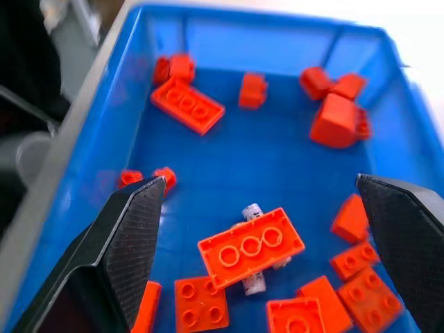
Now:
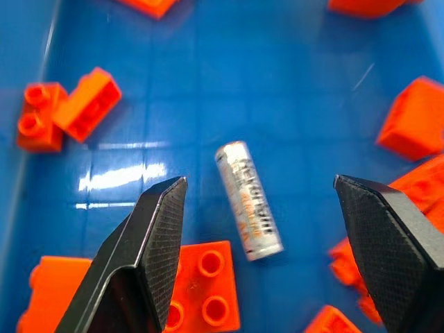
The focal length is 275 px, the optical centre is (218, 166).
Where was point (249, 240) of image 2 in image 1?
[245, 282]
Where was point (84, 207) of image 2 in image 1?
hidden
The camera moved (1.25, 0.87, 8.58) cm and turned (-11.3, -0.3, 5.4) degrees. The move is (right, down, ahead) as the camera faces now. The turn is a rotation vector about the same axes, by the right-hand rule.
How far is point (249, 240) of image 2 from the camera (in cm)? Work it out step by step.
In image 1: (245, 282)
Lens distortion: small
Corrected for the turn = (245, 282) rotated by (11.3, 0.3, -5.4) degrees = (253, 220)
Disparity in y = 220 - 240 = -20 px
Pixels from centre = 220 - 166 = 54 px
Depth = (focal length * move down - pixels from centre * move ahead) / disparity = (275 * 0.87 - 54 * 8.58) / (-20) = (239.25 - 463.32) / (-20) = -224.07 / (-20) = 11.2 cm
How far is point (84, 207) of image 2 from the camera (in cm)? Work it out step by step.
In image 1: hidden, so can't triangulate
Depth: about 12.6 cm
